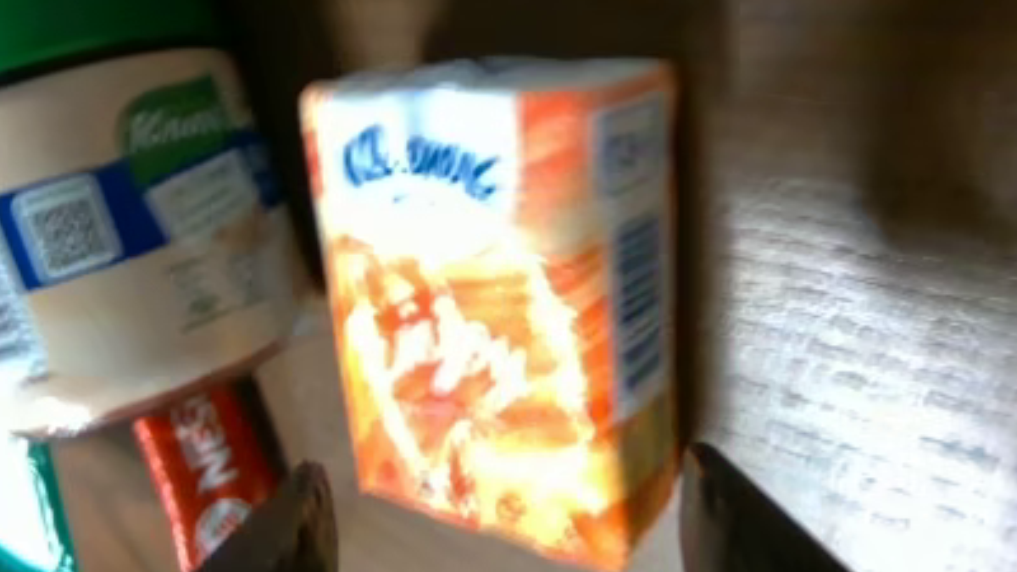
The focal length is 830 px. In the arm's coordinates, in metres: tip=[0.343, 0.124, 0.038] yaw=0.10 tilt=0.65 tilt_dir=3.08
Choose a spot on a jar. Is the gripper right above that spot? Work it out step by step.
Jar: at (69, 148)
Spot straight below the gripper: (574, 446)
Error right in the picture ≈ -0.084 m
Error up in the picture ≈ 0.031 m
Picture right, in the arm's axes = (cos(yaw), sin(yaw)) = (cos(0.10), sin(0.10)) = (0.995, 0.100)
Picture up, in the arm's axes = (-sin(yaw), cos(yaw)) = (-0.100, 0.995)
Move = error right × picture right + error up × picture up = -0.084 × (0.995, 0.100) + 0.031 × (-0.100, 0.995) = (-0.087, 0.022) m
New position = tip + move = (0.343, 0.124) + (-0.087, 0.022) = (0.256, 0.146) m
Distance to move = √((-0.087)² + 0.022²) = 0.090 m
Lined up (within 0.02 m)? 0.090 ≥ 0.02, so no
